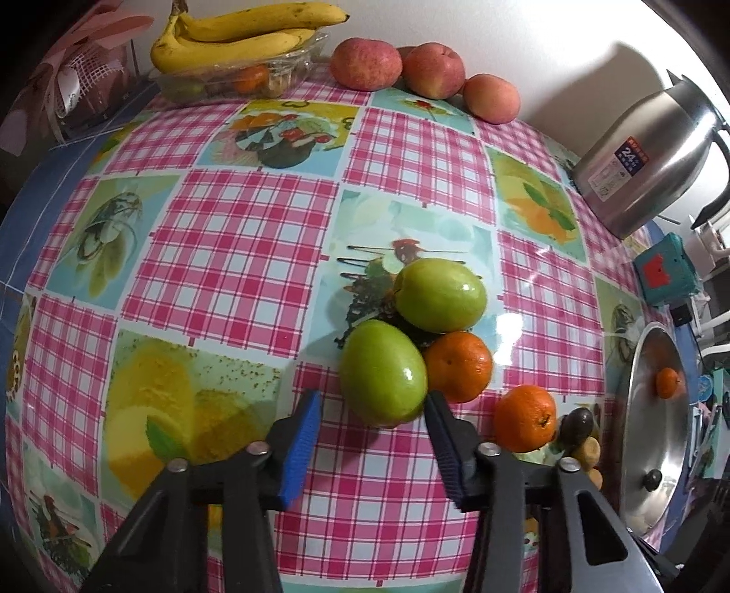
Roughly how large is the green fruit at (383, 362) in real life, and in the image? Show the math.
True span ≈ 4.6 cm
Opposite edges: (383, 322), (383, 426)
Span in pixels = 426 - 322 = 104 px
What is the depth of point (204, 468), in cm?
6.3
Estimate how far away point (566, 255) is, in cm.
20.9
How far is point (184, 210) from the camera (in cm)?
15.4
